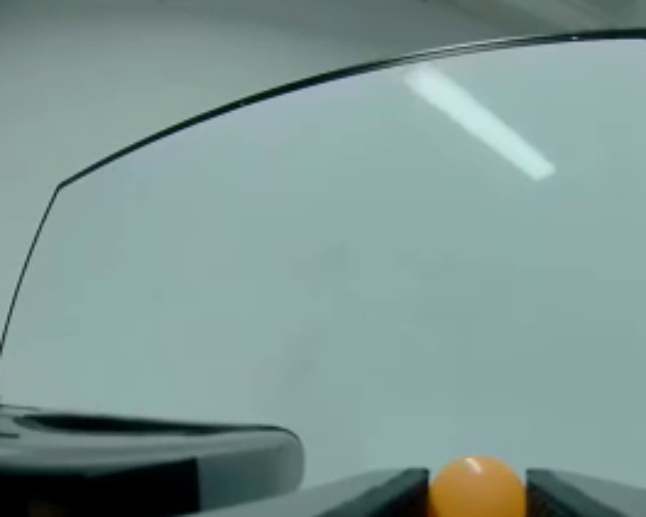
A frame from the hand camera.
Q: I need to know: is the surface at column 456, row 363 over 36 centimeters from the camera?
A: No.
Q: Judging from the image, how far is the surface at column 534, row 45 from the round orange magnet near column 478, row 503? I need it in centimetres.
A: Between the surface at column 534, row 45 and the round orange magnet near column 478, row 503, the distance is 43.9 centimeters.
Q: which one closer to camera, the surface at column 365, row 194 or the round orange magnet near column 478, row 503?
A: Between the surface at column 365, row 194 and the round orange magnet near column 478, row 503, the one more in the foreground is the round orange magnet near column 478, row 503.
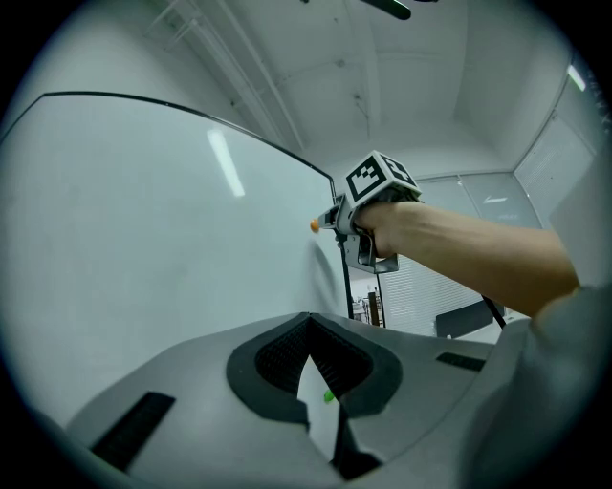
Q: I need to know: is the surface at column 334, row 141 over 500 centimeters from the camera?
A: No.
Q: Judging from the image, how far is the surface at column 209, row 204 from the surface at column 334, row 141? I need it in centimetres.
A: Between the surface at column 209, row 204 and the surface at column 334, row 141, the distance is 240.1 centimeters.
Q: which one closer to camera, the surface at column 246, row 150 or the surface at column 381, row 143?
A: Between the surface at column 246, row 150 and the surface at column 381, row 143, the one more in the foreground is the surface at column 246, row 150.
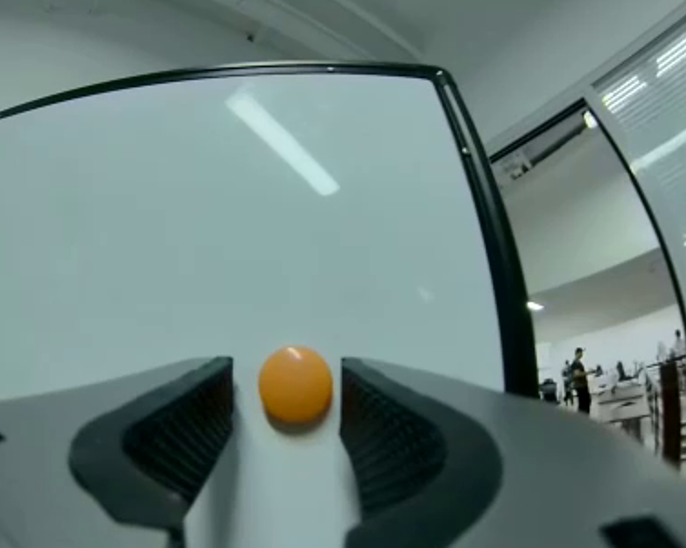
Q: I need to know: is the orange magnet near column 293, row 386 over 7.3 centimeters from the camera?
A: Yes.
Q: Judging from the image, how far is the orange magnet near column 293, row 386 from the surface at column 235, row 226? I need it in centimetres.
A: Between the orange magnet near column 293, row 386 and the surface at column 235, row 226, the distance is 8.5 centimeters.
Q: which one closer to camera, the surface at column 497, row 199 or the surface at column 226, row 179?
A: Between the surface at column 497, row 199 and the surface at column 226, row 179, the one more in the foreground is the surface at column 226, row 179.
